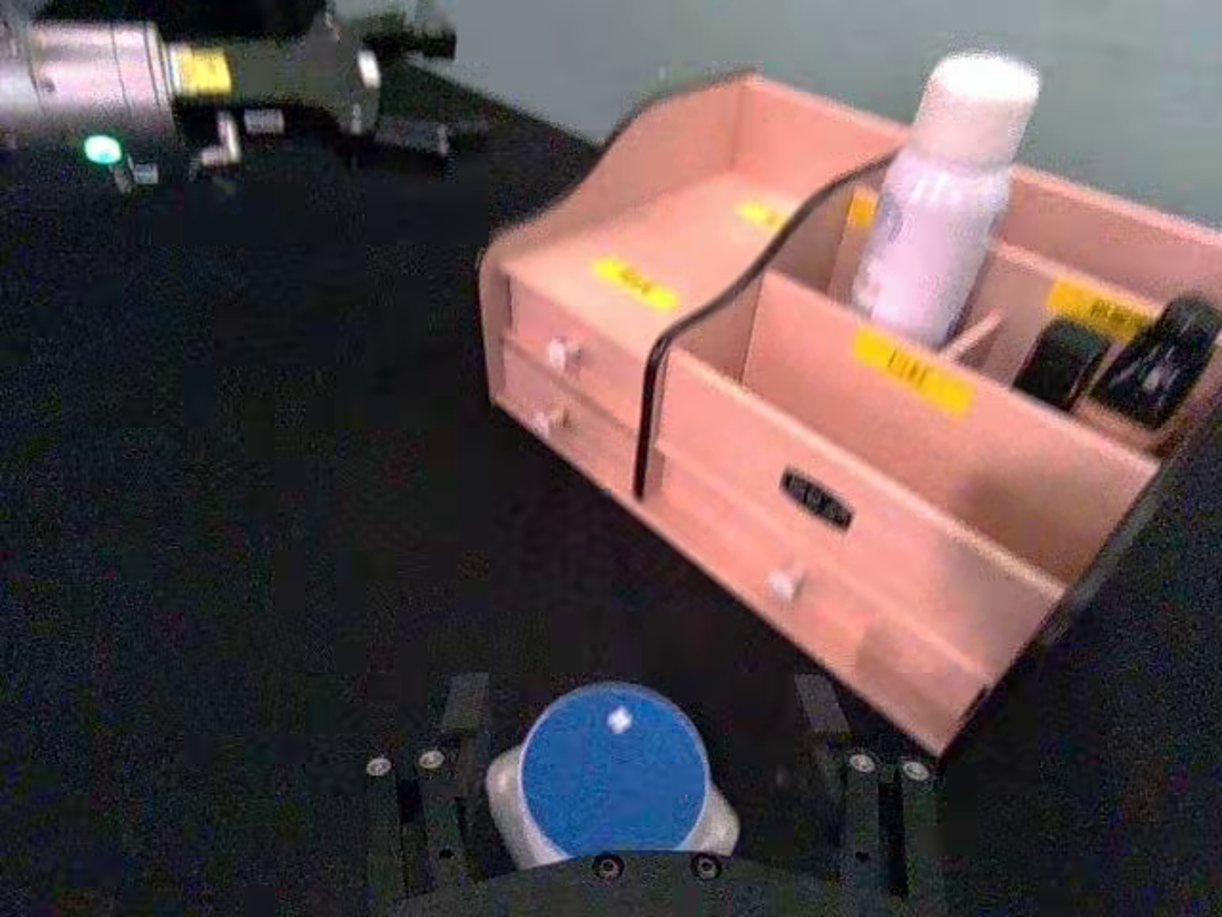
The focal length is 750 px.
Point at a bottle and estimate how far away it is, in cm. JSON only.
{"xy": [944, 199], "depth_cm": 26.0}
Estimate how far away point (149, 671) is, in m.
0.29
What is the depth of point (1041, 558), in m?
0.28
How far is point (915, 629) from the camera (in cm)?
26.2
